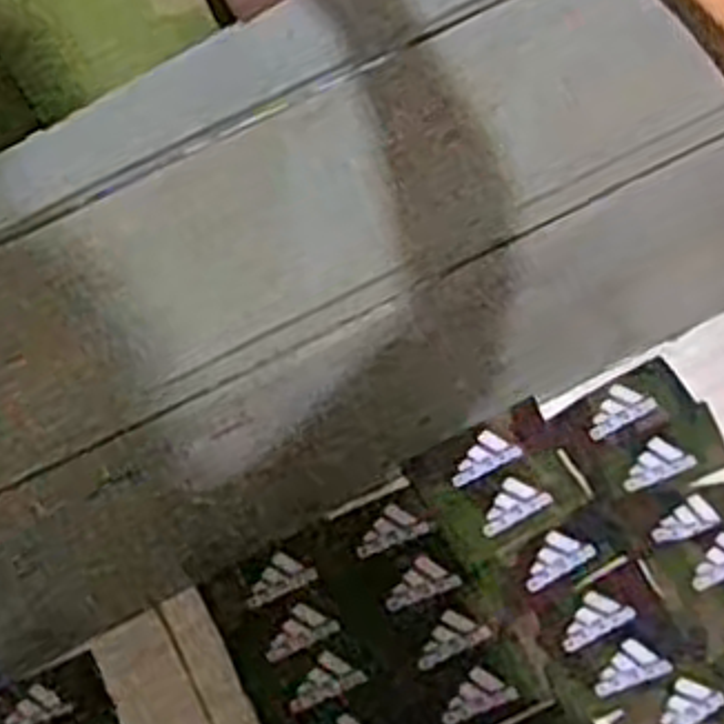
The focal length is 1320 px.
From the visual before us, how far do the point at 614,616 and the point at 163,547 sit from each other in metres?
0.529

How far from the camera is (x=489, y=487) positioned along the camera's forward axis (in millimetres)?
1554

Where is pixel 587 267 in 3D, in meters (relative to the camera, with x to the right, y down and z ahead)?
(0.259, -0.108, 1.513)

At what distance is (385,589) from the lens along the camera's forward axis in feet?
5.033

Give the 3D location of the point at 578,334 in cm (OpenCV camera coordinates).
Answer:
(26.1, -3.3, 158.3)

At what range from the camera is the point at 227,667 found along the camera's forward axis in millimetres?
1523

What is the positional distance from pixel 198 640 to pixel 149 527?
0.472ft

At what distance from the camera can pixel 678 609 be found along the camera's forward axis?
59.92 inches

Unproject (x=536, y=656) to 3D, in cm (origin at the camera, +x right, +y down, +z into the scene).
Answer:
(20.2, 34.1, 151.6)

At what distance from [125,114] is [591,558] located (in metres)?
0.948

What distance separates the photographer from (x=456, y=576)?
153.4 centimetres

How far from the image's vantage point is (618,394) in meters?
1.599

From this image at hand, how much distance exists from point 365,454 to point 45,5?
112.8 cm

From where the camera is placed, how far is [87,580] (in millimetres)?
1527

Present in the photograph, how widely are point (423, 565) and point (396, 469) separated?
11.6cm

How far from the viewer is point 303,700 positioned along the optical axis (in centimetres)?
151.5

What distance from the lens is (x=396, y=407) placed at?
1.551 metres
